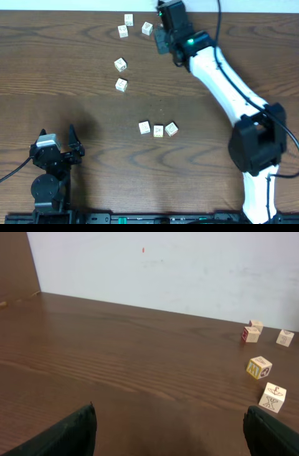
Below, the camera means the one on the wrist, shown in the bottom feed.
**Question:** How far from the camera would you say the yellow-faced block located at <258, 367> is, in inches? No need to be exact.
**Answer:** 14

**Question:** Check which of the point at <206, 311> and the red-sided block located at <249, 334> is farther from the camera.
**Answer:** point at <206, 311>

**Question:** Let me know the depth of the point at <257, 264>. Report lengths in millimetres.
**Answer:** 482

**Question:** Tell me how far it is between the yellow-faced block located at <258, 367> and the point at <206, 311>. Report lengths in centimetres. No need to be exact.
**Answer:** 27

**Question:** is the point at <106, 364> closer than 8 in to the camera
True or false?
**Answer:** false

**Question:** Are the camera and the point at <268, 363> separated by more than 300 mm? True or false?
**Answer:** true

